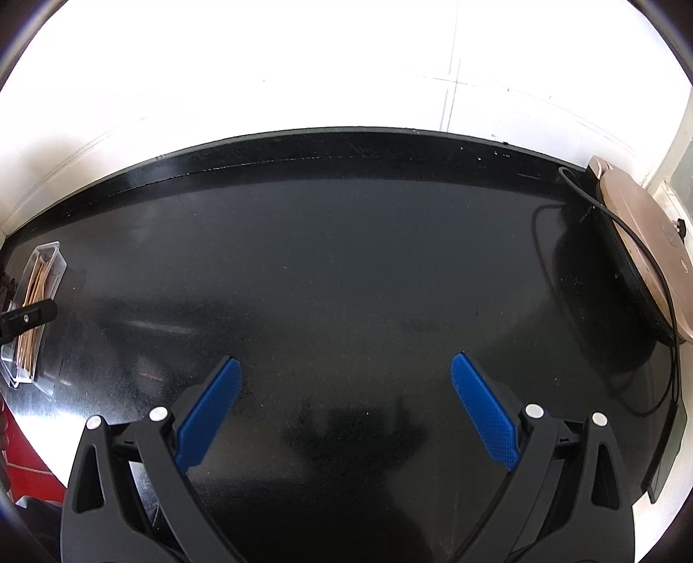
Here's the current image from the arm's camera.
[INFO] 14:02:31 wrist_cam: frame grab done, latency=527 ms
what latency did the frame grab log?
527 ms
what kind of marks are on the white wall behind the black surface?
thin, dark straight lines
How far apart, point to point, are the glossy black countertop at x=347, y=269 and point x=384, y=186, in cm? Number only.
12.0
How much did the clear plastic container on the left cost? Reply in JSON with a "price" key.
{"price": "can't tell from the photo"}
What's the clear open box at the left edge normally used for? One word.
storage
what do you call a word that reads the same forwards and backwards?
a palindrome
